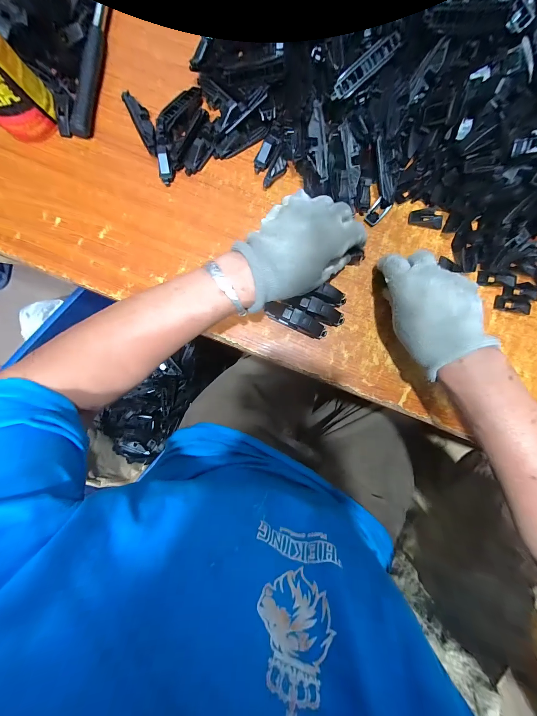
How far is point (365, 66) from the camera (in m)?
0.284
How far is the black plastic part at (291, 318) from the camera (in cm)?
31.5
